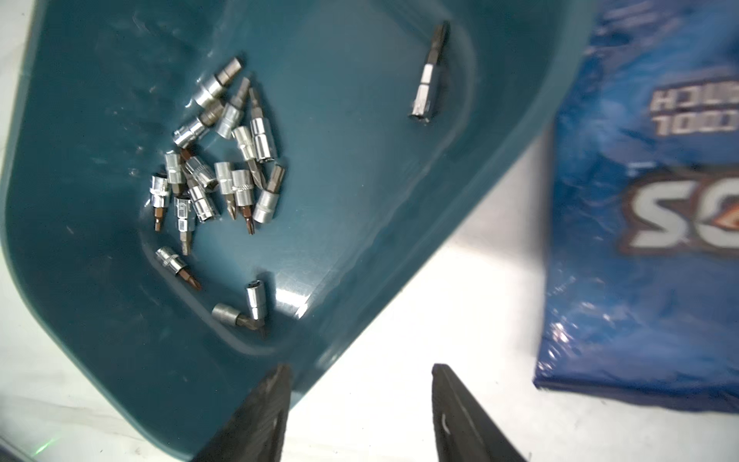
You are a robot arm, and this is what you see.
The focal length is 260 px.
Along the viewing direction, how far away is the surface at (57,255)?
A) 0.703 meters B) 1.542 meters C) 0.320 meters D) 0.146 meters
D) 0.146 meters
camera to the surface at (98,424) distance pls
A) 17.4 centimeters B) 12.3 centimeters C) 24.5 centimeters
C) 24.5 centimeters
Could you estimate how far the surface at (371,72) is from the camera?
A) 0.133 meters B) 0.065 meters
A) 0.133 meters
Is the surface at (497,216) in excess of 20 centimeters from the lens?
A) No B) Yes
A) No
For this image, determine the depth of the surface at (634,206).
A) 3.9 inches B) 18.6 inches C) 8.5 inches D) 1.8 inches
A) 3.9 inches
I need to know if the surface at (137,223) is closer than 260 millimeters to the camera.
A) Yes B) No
A) Yes
